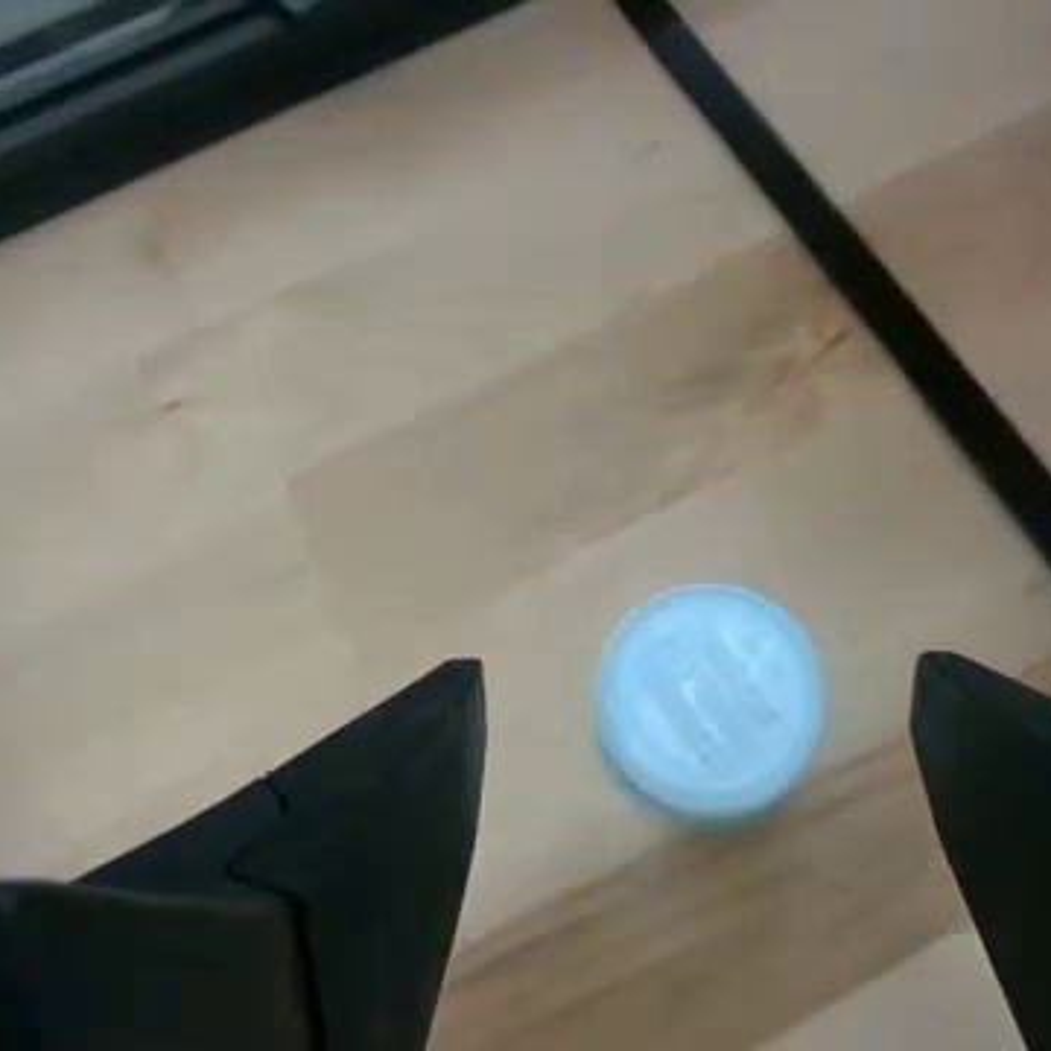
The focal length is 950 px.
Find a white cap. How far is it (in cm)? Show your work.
Location: (707, 702)
Edge pixels: (709, 585), (709, 824)
Size in the image = 824 - 585 = 239 px
True size ≈ 2.7 cm
Depth = focal length * true size / size in the image = 950 * 2.7 / 239 = 10.7 cm
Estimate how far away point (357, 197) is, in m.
0.22
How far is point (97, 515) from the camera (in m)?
0.19
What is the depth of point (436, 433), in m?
0.19
